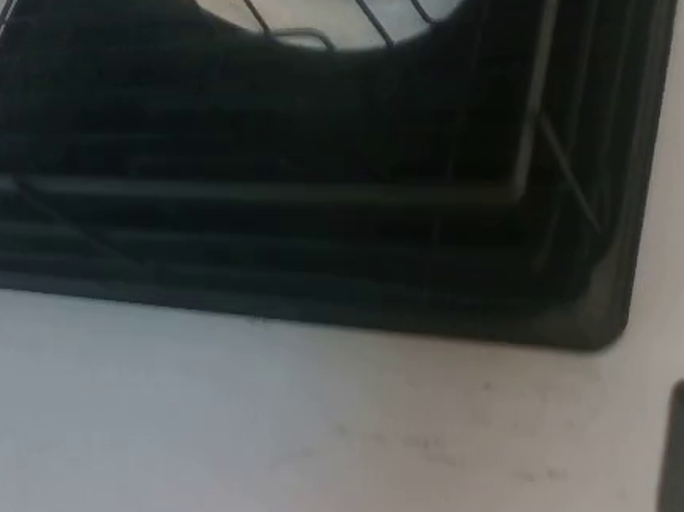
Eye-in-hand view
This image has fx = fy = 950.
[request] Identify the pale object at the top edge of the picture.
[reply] It is a pale, rounded object that looks like a plate, only partly in view.
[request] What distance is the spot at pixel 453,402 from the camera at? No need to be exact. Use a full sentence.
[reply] The spot at pixel 453,402 sits 0.41 meters from the camera.
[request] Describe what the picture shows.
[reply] A black tray-like rack with dark wires sits on a white surface, with a pale, rounded, plate-like object partly visible at the top and a dark object at the lower right edge.
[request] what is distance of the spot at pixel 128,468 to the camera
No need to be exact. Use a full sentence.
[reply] The spot at pixel 128,468 has a depth from the camera of 0.47 meters.
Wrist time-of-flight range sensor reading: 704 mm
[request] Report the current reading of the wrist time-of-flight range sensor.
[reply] The wrist time-of-flight range sensor reads 704 mm.
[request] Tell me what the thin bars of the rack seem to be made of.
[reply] They seem to be made of dark metal wire.
